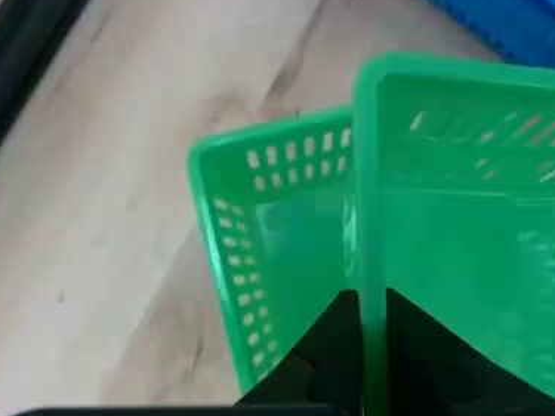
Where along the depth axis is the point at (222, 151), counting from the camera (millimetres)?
168 millimetres

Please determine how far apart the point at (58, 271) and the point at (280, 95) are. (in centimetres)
12.7 centimetres

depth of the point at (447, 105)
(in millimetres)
103 millimetres

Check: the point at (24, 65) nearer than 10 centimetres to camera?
No

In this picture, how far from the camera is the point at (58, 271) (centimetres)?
22.0 centimetres

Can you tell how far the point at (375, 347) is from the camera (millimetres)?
83 millimetres

